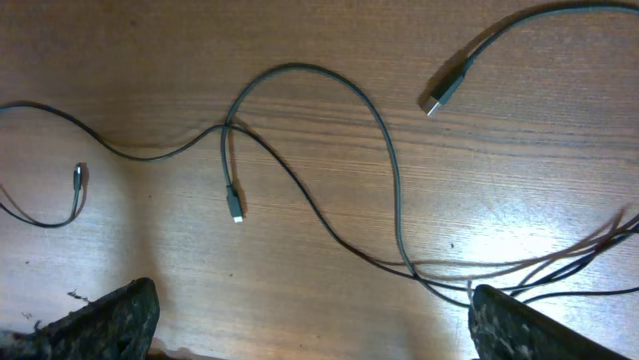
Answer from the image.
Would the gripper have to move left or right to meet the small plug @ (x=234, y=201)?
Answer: left
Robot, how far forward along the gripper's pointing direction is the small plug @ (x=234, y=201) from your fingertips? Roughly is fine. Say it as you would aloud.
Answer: twenty-one centimetres
